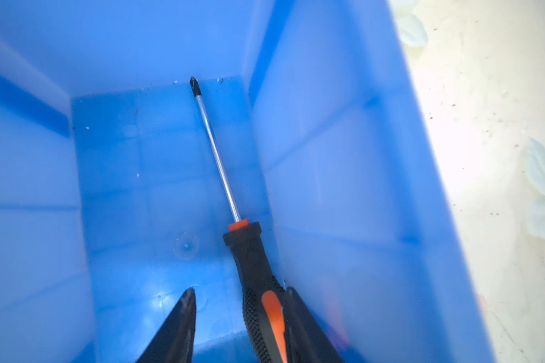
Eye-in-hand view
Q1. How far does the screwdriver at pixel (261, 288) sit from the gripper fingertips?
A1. ~1.2 inches

